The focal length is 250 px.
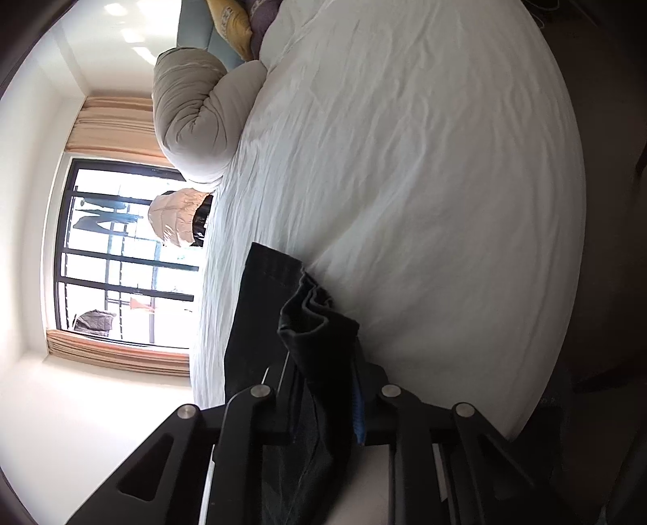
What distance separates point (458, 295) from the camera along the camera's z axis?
85 millimetres

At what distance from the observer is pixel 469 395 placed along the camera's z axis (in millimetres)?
73

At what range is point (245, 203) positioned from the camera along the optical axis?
438mm

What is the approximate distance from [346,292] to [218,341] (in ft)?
1.452

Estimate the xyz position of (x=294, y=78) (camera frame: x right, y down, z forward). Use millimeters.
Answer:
(-54, -368, 345)

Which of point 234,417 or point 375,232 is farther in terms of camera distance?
point 375,232

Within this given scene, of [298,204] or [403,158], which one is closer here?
[403,158]

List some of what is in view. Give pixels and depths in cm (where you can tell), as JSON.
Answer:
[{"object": "yellow cushion", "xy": [232, 24]}, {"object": "black denim pants", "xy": [319, 343]}, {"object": "bed sheet", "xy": [424, 181], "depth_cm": 10.4}, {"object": "rolled grey duvet", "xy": [194, 116], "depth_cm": 66.3}]

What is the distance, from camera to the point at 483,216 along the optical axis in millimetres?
79

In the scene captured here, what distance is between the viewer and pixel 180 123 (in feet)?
2.134

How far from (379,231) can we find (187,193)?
2.219 metres

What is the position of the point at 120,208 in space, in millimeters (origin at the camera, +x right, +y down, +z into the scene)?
(-2106, -730, 1869)

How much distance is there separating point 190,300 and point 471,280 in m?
2.640

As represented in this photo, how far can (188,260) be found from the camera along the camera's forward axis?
2.289m

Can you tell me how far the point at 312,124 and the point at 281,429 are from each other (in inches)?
10.45

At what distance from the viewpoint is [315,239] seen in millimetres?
185

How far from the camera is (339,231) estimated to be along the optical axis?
16.0 cm

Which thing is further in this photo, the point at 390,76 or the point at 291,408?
the point at 390,76
